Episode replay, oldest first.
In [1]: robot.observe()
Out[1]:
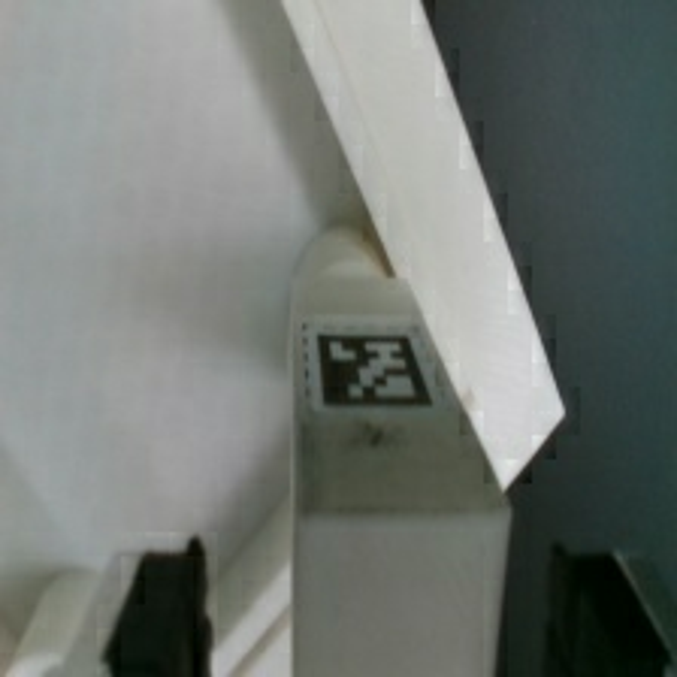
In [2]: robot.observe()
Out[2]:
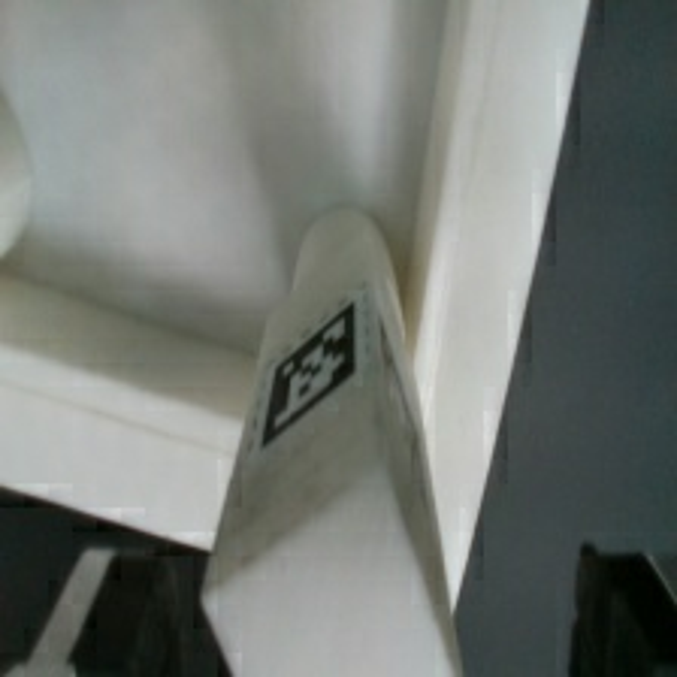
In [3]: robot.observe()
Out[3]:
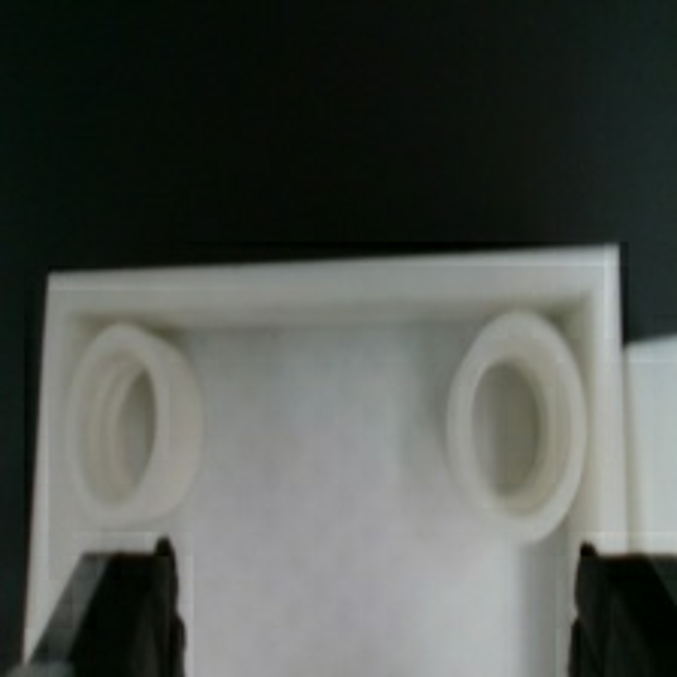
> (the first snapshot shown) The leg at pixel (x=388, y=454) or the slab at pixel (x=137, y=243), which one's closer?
the leg
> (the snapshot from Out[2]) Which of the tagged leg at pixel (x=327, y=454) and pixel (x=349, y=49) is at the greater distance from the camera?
pixel (x=349, y=49)
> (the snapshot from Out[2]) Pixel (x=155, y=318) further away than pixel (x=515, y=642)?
no
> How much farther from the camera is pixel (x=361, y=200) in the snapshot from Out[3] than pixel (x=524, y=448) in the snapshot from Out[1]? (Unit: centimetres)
2.4 cm
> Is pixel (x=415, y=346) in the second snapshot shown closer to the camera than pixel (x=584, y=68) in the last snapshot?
yes
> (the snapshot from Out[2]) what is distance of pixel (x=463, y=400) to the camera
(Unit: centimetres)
13.8 cm
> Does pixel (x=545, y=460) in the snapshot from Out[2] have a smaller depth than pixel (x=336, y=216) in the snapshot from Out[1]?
no
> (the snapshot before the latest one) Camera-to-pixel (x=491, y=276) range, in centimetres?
13.0 cm
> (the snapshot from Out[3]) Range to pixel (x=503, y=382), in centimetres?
15.1 cm
